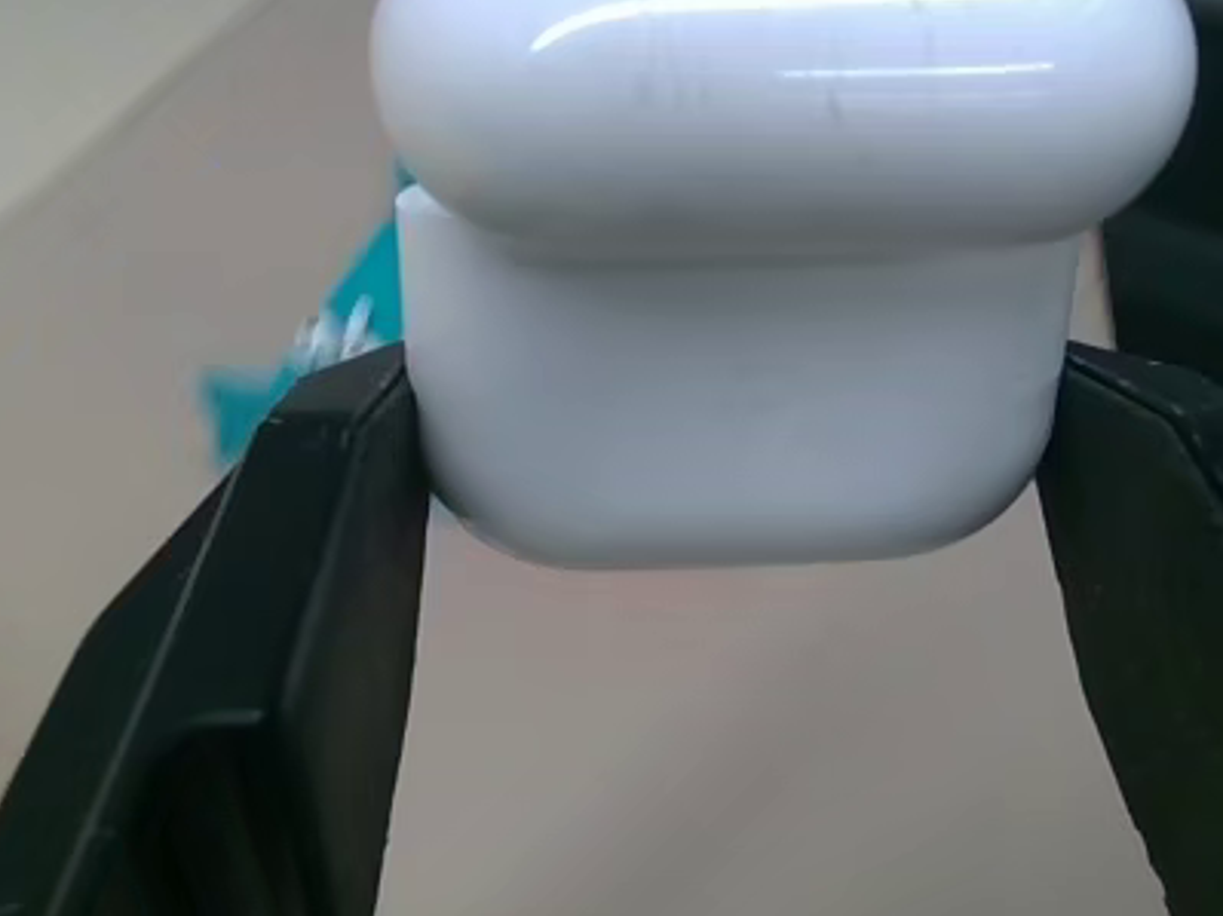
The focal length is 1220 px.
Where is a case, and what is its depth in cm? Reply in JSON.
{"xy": [783, 225], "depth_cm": 7.4}
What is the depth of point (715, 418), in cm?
8.6
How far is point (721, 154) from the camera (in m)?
0.07
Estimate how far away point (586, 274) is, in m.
0.08
